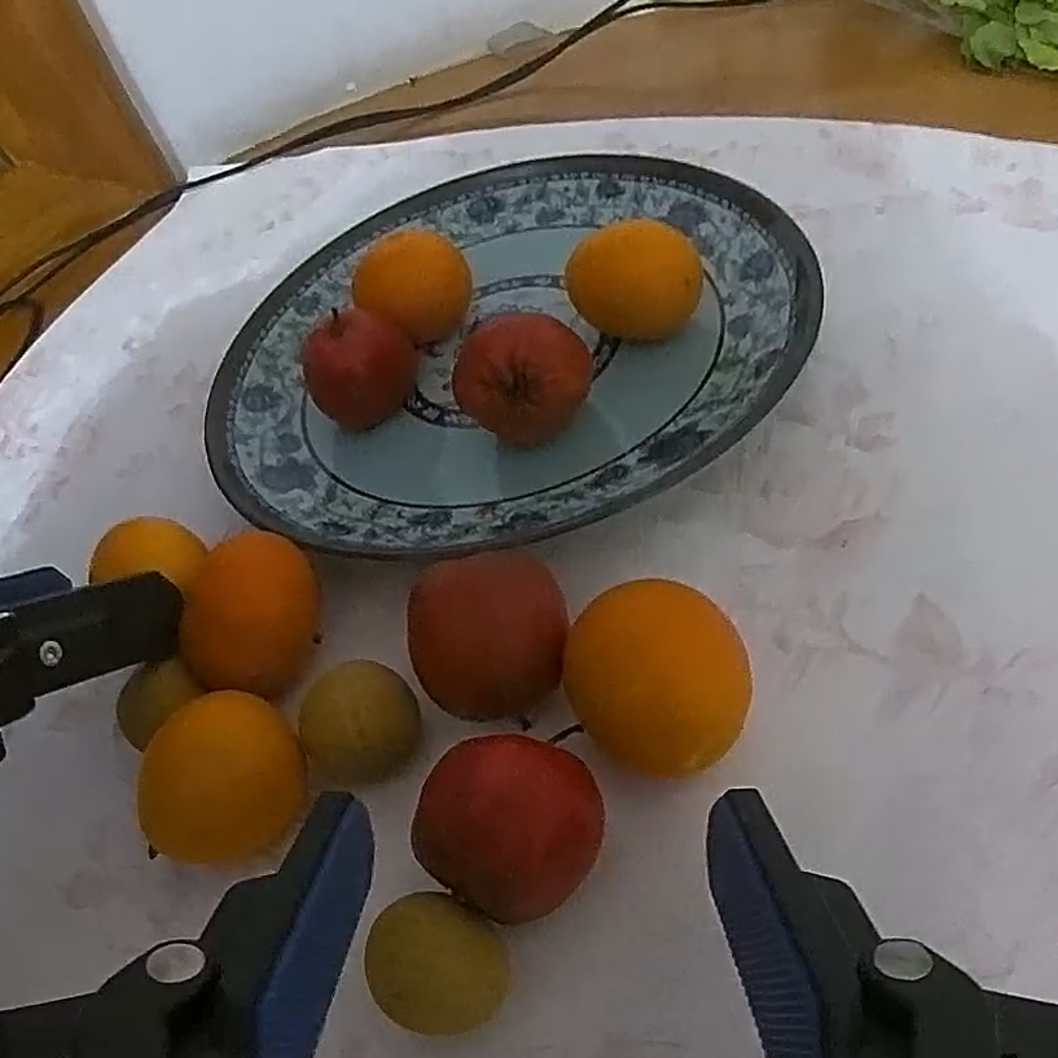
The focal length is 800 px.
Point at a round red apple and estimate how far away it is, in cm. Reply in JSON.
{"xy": [510, 825], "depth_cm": 11.8}
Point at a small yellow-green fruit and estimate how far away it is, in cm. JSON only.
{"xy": [435, 961], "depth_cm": 11.7}
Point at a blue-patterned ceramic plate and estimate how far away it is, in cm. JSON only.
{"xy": [284, 499], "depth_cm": 19.4}
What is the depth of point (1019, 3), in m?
0.27
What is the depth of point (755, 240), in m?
0.21
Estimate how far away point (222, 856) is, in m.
0.14
